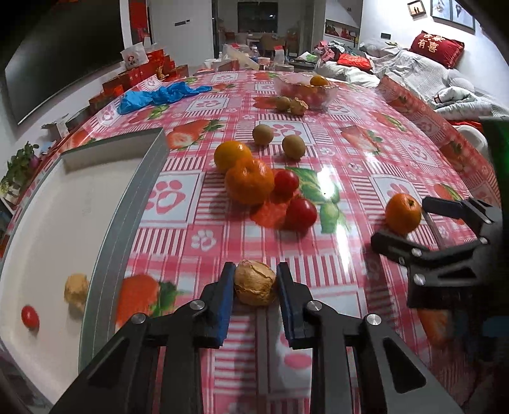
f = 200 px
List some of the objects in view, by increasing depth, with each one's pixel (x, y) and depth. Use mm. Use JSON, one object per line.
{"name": "red cherry tomato", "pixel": [301, 213], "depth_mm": 139}
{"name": "red cherry tomato", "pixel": [286, 182], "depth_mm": 163}
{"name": "small brown-green fruit", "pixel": [294, 146], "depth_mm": 194}
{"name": "small brown-green fruit", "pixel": [262, 134], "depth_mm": 209}
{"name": "clear plastic bowl", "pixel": [297, 85], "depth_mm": 265}
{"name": "red box", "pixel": [123, 77], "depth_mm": 1165}
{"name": "red box", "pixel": [134, 73], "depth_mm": 1247}
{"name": "red box", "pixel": [146, 70], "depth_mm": 1465}
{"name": "red box", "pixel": [169, 65], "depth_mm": 1901}

